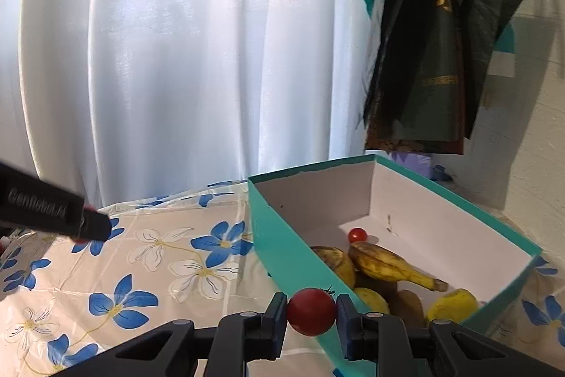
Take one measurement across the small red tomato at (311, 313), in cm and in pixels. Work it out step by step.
Physical size ≈ 2.0 cm
Edges: (311, 288), (311, 336)
Size in pixels = 336 - 288 = 48 px
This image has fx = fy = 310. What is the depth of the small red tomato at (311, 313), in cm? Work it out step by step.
Depth = focal length · physical size / size in pixels = 310 · 2.0 / 48 = 12.9 cm
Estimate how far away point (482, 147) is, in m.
0.535
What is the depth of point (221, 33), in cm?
46.8
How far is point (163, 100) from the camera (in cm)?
50.4
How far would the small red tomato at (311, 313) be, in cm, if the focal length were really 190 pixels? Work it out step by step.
Depth = focal length · physical size / size in pixels = 190 · 2.0 / 48 = 7.9 cm
